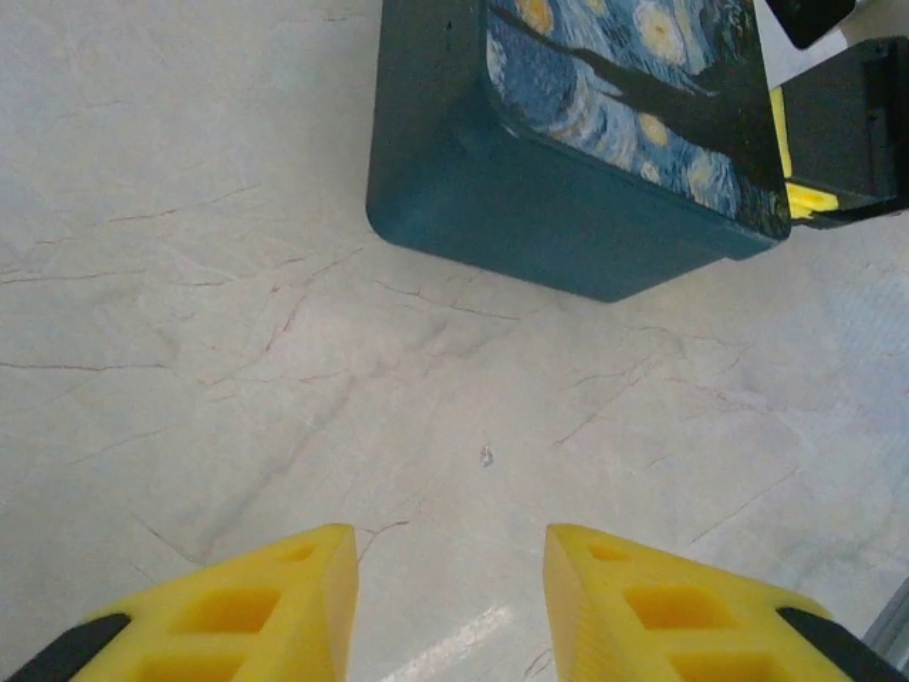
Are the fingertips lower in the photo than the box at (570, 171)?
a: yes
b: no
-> a
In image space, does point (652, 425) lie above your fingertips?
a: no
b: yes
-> b
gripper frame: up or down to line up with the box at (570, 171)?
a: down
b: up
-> b
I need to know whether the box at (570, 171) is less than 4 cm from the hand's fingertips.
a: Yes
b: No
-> b
